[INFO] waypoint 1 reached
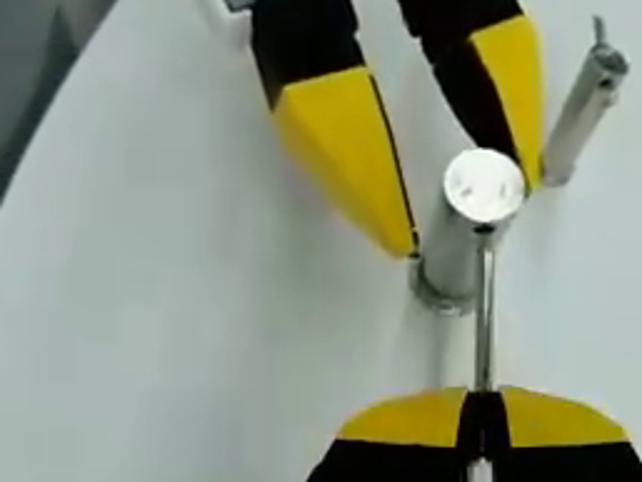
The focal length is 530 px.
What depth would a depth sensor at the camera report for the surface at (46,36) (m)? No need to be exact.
0.26
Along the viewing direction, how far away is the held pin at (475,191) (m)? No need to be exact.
0.11
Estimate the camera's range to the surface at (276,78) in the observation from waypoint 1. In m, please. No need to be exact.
0.11
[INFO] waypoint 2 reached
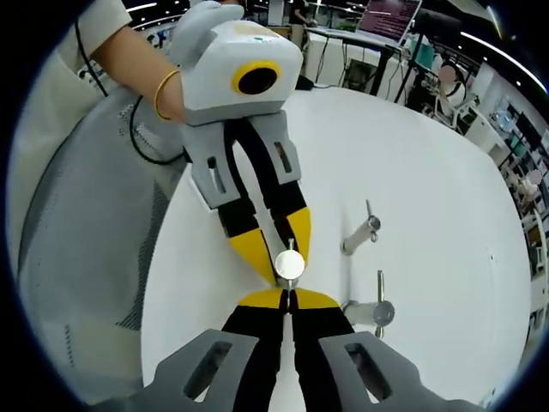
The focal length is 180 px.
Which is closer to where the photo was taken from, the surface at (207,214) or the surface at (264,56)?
surface at (264,56)
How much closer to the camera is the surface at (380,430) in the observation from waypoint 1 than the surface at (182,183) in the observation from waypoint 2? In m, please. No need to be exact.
0.13
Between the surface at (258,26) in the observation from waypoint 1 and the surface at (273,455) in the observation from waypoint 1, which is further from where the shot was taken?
surface at (273,455) in the observation from waypoint 1
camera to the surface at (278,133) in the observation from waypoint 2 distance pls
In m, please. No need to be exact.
0.13
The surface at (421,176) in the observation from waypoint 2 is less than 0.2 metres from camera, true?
no
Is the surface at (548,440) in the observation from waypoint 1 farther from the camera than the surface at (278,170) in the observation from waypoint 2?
no
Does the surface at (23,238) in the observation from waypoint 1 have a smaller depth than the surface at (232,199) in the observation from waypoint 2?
no
